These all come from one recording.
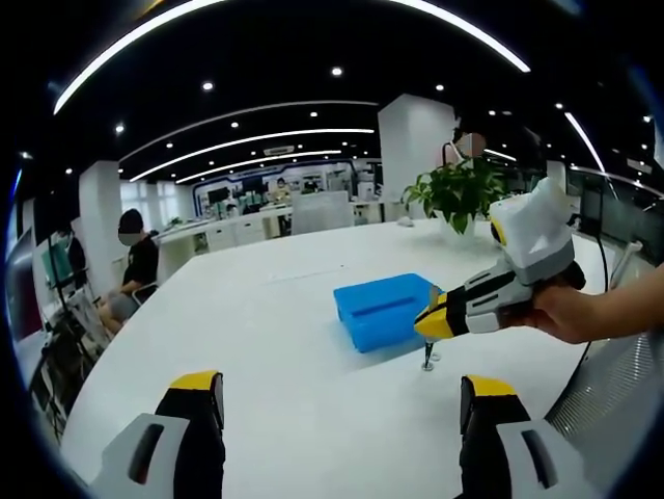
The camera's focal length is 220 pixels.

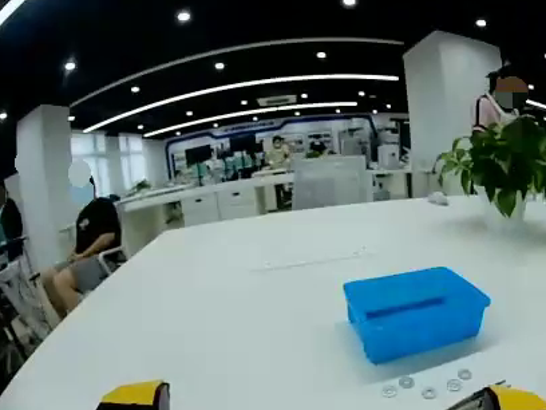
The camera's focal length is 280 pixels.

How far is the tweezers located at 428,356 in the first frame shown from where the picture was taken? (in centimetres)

About 25.8cm

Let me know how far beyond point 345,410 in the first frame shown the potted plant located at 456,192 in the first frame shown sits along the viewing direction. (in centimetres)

About 41.1cm

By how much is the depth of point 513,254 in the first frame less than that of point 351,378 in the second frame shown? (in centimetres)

19.6cm

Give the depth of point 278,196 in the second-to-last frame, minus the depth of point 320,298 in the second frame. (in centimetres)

392.3cm

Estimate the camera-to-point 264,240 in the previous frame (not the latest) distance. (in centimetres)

About 251.9cm

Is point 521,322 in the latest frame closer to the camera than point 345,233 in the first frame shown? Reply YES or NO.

YES

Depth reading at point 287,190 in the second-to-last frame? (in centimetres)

About 454.2cm

